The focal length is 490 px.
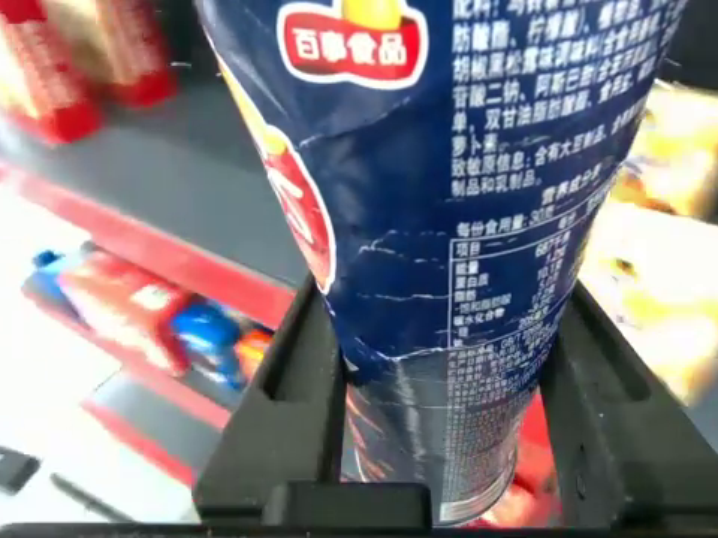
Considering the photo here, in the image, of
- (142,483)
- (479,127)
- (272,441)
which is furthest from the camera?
(142,483)

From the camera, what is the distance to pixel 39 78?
1.867 feet

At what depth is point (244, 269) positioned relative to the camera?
44.0 centimetres

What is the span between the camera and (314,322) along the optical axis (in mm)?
99

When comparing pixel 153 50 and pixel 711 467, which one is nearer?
pixel 711 467

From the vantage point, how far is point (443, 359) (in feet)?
0.255

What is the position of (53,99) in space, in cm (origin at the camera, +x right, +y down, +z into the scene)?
(-35.1, -19.6, 58.7)

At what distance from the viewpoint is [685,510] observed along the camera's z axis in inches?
2.41

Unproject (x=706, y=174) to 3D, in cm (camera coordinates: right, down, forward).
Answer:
(24.5, -6.7, 31.9)

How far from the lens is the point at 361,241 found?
0.203 ft

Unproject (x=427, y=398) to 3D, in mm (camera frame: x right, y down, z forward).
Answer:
(12, 23, 87)

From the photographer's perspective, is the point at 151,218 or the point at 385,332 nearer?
the point at 385,332

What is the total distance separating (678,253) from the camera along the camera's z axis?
0.683 ft

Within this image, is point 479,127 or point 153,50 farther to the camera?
point 153,50

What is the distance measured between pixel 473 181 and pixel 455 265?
13mm

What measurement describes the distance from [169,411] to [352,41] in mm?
1292

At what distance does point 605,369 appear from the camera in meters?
0.085

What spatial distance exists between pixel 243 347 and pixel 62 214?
258 mm

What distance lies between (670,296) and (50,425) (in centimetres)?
151.5

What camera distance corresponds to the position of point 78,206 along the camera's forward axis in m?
0.549

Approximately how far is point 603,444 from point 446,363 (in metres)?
0.027

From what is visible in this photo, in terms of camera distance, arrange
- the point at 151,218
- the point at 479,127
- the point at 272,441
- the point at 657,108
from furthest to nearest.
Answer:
the point at 151,218 > the point at 657,108 > the point at 272,441 > the point at 479,127

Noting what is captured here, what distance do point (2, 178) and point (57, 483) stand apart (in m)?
0.923
